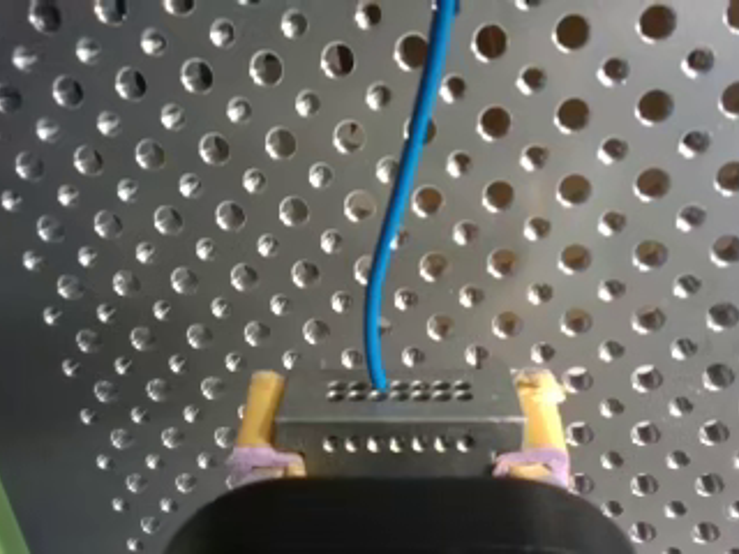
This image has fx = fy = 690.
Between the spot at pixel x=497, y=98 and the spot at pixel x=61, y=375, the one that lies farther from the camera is the spot at pixel x=61, y=375.
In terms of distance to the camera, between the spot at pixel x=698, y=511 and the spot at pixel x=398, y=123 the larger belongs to the spot at pixel x=698, y=511.
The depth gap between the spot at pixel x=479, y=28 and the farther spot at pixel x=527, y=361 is 3 centimeters.
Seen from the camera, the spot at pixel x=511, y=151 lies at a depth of 19 centimeters.
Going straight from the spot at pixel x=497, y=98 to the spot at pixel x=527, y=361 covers 8 centimeters.
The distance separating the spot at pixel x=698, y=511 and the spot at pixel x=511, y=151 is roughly 14 centimeters.
